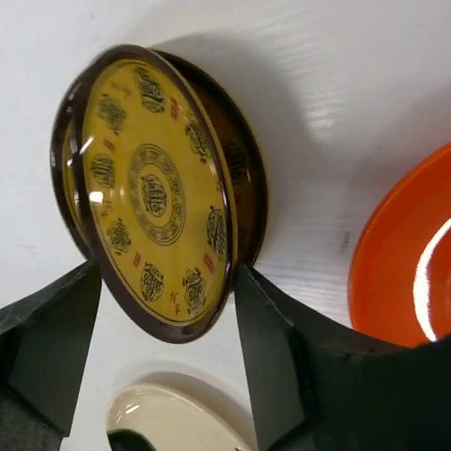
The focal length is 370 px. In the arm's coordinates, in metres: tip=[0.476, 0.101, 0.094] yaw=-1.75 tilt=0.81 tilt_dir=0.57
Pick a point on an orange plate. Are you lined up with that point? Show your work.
Orange plate: at (426, 254)
Where the gripper would land if lowered vertically: (214, 242)
Error right in the image: about 0.086 m
Error up in the image: about 0.004 m
Image right, in the arm's axes = (cos(yaw), sin(yaw)) = (cos(-1.75), sin(-1.75)) = (-0.178, -0.984)
Image up, in the arm's axes = (-sin(yaw), cos(yaw)) = (0.984, -0.178)
Move = error right * image right + error up * image up = 0.086 * (-0.178, -0.984) + 0.004 * (0.984, -0.178) = (-0.011, -0.085) m
Target = tip + move = (0.476, 0.101) + (-0.011, -0.085) = (0.465, 0.016) m
Length of the move = sqrt((-0.011)^2 + (-0.085)^2) = 0.086 m
Lined up (within 0.02 m)? 0.086 >= 0.02, so no
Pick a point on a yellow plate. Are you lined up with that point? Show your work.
Yellow plate: at (152, 193)
Where the gripper would land if lowered vertically: (214, 242)
Error right in the image: about -0.046 m
Error up in the image: about 0.016 m
Image right, in the arm's axes = (cos(yaw), sin(yaw)) = (cos(-1.75), sin(-1.75)) = (-0.178, -0.984)
Image up, in the arm's axes = (-sin(yaw), cos(yaw)) = (0.984, -0.178)
Move = error right * image right + error up * image up = -0.046 * (-0.178, -0.984) + 0.016 * (0.984, -0.178) = (0.024, 0.042) m
Target = tip + move = (0.476, 0.101) + (0.024, 0.042) = (0.500, 0.143) m
Length of the move = sqrt(0.024^2 + 0.042^2) = 0.048 m
Lined up (within 0.02 m)? 0.048 >= 0.02, so no
